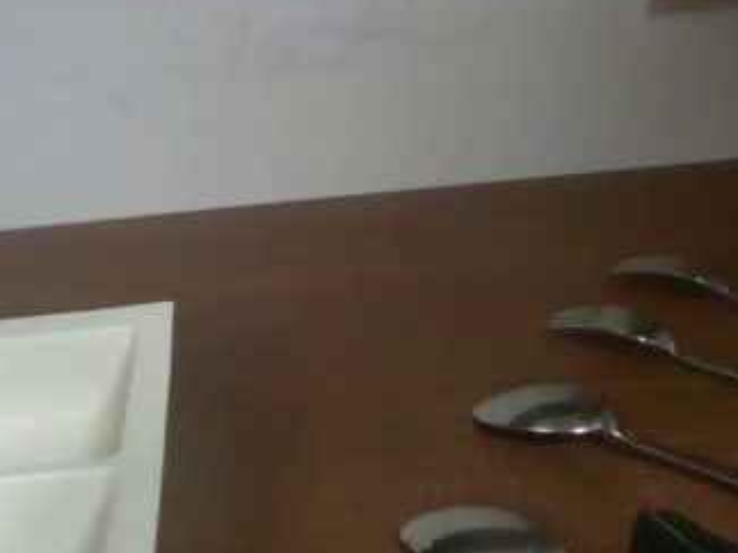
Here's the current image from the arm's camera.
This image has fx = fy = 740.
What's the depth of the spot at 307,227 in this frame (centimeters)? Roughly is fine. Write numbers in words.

fifty-nine centimetres

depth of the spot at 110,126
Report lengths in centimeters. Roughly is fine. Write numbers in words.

fifty-seven centimetres

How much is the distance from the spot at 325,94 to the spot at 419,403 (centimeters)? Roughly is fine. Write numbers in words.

twenty-nine centimetres

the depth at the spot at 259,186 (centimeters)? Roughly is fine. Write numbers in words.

sixty-two centimetres

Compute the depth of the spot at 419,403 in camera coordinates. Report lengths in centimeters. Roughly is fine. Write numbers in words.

forty centimetres

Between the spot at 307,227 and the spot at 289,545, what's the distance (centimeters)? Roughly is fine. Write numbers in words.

thirty-one centimetres

